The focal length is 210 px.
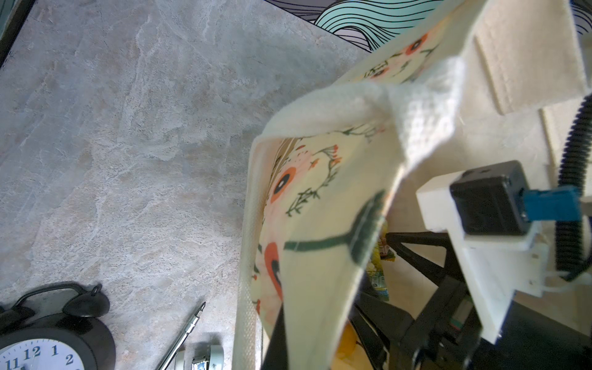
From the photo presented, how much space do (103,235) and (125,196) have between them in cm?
4.9

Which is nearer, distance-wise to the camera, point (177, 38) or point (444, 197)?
point (444, 197)

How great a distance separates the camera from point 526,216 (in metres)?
0.10

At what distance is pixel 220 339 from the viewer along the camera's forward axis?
26.7 centimetres

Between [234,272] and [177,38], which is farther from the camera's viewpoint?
[177,38]

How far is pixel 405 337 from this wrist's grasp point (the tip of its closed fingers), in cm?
8.0

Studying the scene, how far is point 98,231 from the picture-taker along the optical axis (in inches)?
9.70

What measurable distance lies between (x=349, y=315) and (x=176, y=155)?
30.0cm

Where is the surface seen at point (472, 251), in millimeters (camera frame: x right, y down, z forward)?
(103, 33, 117)

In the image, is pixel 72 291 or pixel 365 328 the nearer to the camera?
pixel 365 328

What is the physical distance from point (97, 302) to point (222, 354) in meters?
0.15

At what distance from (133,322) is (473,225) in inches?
13.18

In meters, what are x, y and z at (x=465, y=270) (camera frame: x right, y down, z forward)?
(0.101, 0.044, 0.120)

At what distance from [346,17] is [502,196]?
1.696 ft

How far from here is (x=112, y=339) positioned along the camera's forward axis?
0.751 feet

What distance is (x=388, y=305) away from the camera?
14.5 centimetres

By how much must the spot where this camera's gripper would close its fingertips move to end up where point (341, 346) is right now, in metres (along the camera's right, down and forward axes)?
(0.034, 0.045, 0.040)

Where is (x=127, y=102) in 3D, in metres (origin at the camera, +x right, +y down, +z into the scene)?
(-0.228, -0.113, 0.287)

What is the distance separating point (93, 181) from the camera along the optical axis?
25.5 cm

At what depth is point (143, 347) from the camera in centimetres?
23.9

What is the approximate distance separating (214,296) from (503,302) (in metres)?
0.28

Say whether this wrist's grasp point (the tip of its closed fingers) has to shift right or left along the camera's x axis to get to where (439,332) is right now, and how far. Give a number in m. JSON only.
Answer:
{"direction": "right", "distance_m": 0.089}

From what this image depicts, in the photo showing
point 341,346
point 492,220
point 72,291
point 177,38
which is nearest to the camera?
point 492,220

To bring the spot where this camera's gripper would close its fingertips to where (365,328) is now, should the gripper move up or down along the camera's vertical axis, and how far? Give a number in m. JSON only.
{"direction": "down", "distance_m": 0.035}

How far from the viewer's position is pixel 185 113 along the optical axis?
313 mm

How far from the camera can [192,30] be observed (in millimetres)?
345

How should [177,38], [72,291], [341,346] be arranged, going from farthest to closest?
[177,38]
[72,291]
[341,346]
